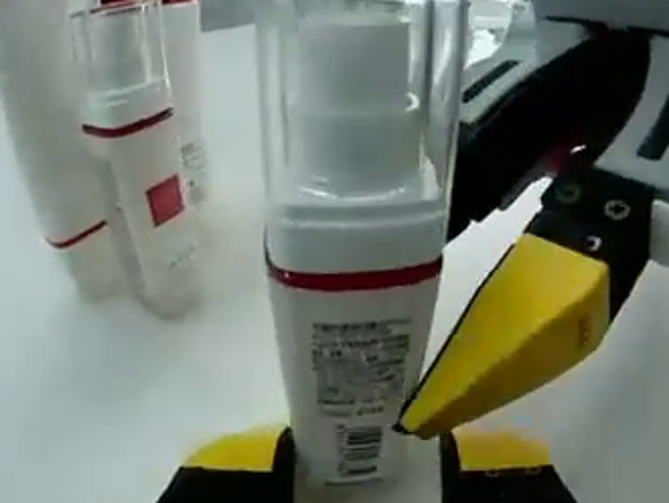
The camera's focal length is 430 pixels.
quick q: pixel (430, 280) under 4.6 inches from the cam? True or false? True.
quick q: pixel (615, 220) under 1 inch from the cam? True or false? False.
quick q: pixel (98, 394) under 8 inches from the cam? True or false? True.
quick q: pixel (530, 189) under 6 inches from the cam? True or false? False.
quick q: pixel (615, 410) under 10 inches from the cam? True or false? True.
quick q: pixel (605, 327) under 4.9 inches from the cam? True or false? True.
